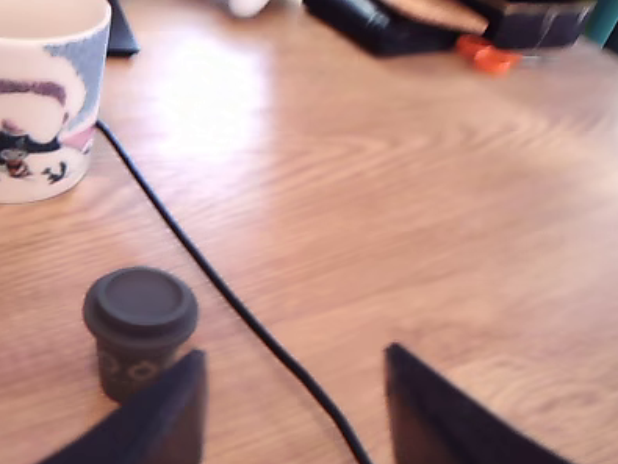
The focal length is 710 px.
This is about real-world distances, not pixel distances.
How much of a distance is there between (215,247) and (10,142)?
0.309 ft

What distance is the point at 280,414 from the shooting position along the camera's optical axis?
244mm

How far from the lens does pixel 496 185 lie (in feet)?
1.346

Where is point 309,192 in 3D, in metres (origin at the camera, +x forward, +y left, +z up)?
(0.359, 0.000, 0.020)

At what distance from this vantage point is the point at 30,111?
0.875 ft

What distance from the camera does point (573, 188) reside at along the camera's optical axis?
428mm

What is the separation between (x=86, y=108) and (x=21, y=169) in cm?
3.7

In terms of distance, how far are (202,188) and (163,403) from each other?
239mm

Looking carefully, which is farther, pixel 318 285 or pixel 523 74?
pixel 523 74

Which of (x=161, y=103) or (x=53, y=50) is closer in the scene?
(x=53, y=50)

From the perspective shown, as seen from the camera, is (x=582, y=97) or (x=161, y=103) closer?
(x=161, y=103)

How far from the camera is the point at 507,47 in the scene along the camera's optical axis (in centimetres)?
59.6

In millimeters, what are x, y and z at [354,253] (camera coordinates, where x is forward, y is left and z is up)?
(326, -21, -10)

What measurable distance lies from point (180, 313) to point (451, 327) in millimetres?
132

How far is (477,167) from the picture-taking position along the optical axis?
42.1 centimetres

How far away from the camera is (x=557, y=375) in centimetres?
29.4

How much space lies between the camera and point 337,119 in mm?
432

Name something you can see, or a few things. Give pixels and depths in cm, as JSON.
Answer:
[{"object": "grey coffee capsule", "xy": [138, 328], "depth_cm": 20.6}]
